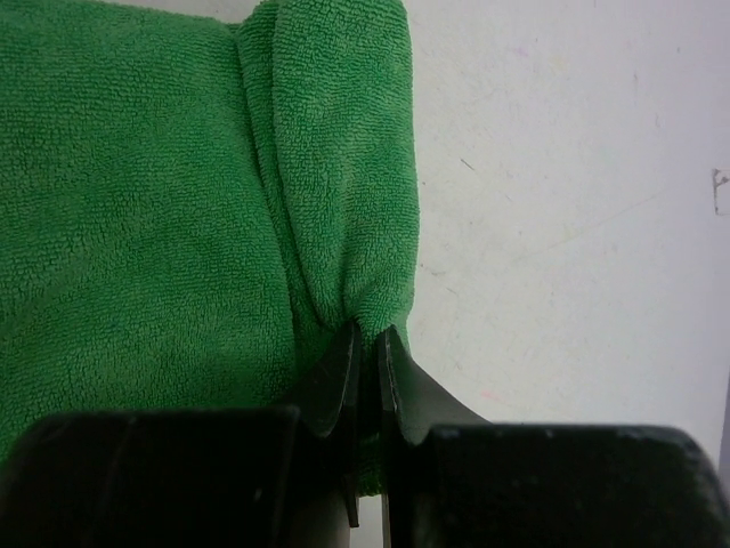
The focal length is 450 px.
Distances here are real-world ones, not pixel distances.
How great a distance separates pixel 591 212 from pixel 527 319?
95mm

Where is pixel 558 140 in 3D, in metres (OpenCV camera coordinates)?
(0.111, -0.085, 0.269)

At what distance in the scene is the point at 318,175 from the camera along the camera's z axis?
0.133 meters

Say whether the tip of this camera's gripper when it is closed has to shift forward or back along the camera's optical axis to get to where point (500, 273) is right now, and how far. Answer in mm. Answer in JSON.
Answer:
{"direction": "forward", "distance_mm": 86}

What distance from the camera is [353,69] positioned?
13.5 centimetres

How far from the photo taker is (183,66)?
133 mm

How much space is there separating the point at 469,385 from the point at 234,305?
0.131 m

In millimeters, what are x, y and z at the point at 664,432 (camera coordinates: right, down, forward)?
(22, 11, 33)

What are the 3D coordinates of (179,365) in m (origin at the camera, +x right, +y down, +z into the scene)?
(-0.055, 0.024, 0.127)

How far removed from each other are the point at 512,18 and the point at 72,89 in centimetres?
22.4

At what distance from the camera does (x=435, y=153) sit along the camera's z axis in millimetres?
210

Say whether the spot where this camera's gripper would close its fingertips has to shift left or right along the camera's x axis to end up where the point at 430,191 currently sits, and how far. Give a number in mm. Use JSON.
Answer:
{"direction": "right", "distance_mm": 27}

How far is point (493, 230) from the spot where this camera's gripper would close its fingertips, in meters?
0.114

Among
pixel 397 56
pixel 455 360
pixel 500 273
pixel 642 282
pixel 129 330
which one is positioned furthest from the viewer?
pixel 642 282

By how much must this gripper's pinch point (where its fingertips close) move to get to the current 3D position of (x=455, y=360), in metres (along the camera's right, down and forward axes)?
(0.040, 0.020, 0.066)

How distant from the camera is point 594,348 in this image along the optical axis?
0.288m

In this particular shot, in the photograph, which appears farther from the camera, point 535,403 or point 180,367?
point 535,403

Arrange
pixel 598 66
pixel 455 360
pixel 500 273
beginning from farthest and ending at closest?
pixel 598 66
pixel 500 273
pixel 455 360

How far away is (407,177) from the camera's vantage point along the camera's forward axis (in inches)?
5.63

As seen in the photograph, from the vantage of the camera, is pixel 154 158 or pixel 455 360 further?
pixel 455 360

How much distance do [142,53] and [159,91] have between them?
0.011 meters

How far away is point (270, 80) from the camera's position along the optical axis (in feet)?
0.445

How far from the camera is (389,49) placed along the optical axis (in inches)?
5.49

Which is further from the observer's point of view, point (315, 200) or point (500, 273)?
point (500, 273)

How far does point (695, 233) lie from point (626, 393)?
178 millimetres

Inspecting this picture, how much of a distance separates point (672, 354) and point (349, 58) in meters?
0.357

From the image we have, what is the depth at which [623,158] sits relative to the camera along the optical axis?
1.038 ft
